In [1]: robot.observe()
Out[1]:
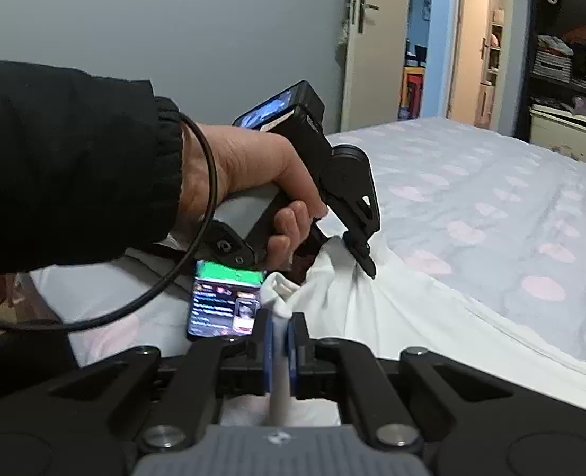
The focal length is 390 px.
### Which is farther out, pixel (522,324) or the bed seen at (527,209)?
The bed seen at (527,209).

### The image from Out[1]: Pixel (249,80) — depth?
Approx. 1.80 meters.

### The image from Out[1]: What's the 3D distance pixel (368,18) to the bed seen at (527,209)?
Approx. 1.77 meters.

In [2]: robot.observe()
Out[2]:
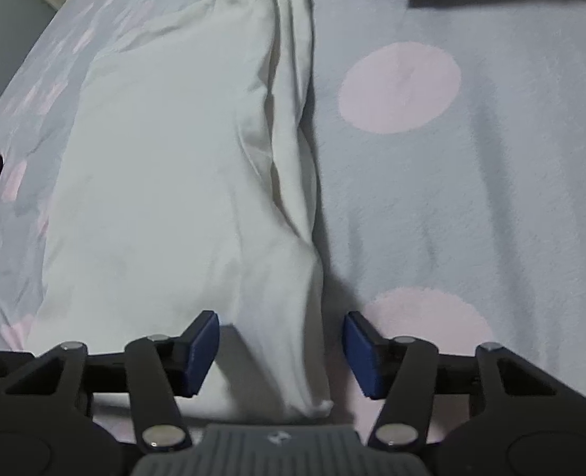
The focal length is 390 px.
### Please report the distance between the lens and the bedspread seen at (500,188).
Approx. 0.16 meters.

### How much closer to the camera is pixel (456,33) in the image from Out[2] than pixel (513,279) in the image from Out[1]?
0.31 meters.

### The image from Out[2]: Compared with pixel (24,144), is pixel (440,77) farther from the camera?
No.

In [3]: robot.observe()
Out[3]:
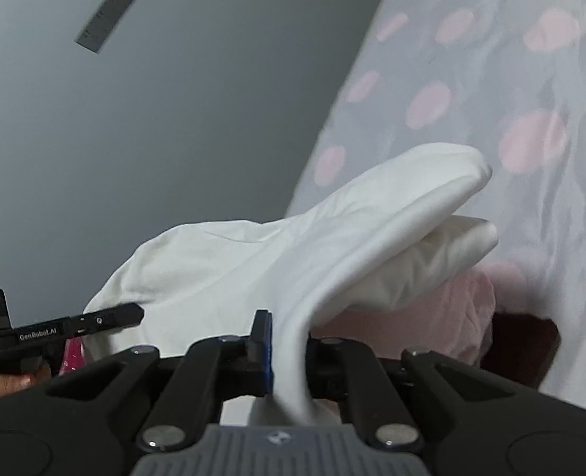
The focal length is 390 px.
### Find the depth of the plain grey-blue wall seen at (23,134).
Approx. 1.06 meters.

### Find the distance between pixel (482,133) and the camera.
Approx. 0.39 meters.

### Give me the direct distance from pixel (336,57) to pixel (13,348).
Approx. 1.56 meters.

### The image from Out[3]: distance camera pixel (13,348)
Approx. 0.28 meters.

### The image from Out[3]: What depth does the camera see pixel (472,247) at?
Approx. 0.14 meters.

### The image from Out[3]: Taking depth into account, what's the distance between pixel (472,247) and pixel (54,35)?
Approx. 1.42 meters.

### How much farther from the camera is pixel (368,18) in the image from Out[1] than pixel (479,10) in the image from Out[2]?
1.84 meters.

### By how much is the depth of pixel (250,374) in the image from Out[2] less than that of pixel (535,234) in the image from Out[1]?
0.49 meters.

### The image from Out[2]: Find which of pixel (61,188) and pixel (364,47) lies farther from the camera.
Pixel (61,188).

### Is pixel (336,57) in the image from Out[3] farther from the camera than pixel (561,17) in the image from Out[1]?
No.

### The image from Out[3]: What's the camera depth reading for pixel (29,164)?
Approx. 1.08 meters.

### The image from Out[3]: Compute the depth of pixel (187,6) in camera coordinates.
Approx. 1.22 meters.

